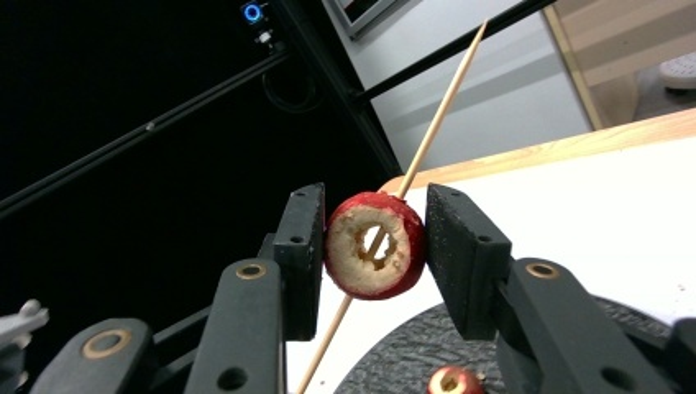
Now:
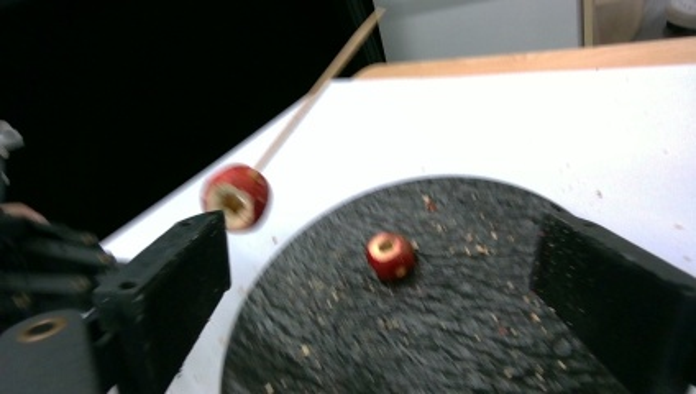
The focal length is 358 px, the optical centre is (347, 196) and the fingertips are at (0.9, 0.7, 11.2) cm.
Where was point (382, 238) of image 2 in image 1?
[442, 373]
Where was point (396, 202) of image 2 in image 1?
[448, 324]
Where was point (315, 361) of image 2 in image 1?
out of view
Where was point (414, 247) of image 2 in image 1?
[480, 377]
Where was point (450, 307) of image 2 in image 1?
out of view
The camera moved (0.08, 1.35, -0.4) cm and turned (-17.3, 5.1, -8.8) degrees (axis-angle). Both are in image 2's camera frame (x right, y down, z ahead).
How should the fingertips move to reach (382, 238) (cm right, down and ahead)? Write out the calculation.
In image 1: (442, 373)
Lens distortion: small
With the camera's turn undone = (442, 373) rotated by (17.3, -5.1, 8.8) degrees = (384, 260)
Disparity in y = 260 − 238 = 22 px
Pixels from centre = 260 − 196 = 64 px
Depth = (focal length × move down − pixels from centre × move ahead) / disparity = (358 × 1.35 − 64 × (-0.4)) / 22 = (483.3 − (-25.6)) / 22 = 508.9 / 22 = 23.1 cm
Right of the camera = (x − centre x) × depth / focal length = (382 − 347) × 23.1 / 358 = 2.3 cm
Down from the camera = (y − centre y) × depth / focal length = (238 − 196) × 23.1 / 358 = 2.7 cm
From the fingertips = (right, down, depth) − fingertips = (2.3, 2.7, 23.1) − (0.9, 0.7, 11.2) = (1.4, 2.0, 11.9) cm
Between the fingers? no
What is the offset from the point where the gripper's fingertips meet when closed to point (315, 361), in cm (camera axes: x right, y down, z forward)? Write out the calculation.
In image 1: out of view, so can't triangulate
Depth ≈ 19.6 cm
Right of the camera = (x − centre x) × depth / focal length = (315 − 347) × 19.6 / 358 = -1.8 cm
Down from the camera = (y − centre y) × depth / focal length = (361 − 196) × 19.6 / 358 = 9.0 cm
From the fingertips = (right, down, depth) − fingertips = (-1.8, 9.0, 19.6) − (0.9, 0.7, 11.2) = (-2.7, 8.3, 8.4) cm
Between the fingers? no
